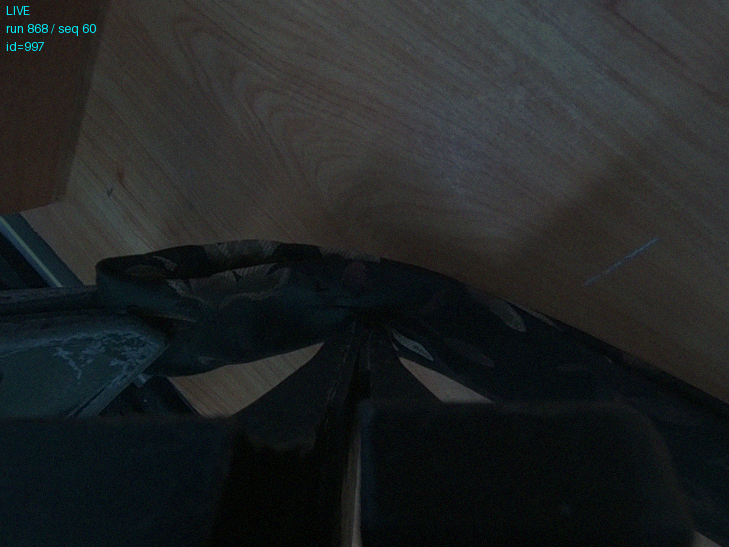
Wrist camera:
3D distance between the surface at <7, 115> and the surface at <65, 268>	109 mm
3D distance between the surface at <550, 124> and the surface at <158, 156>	160 mm
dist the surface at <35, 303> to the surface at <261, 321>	52 mm
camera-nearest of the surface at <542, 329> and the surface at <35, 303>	The surface at <35, 303>
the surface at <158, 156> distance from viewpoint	209 mm
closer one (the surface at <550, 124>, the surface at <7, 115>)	The surface at <550, 124>
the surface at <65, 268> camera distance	289 mm
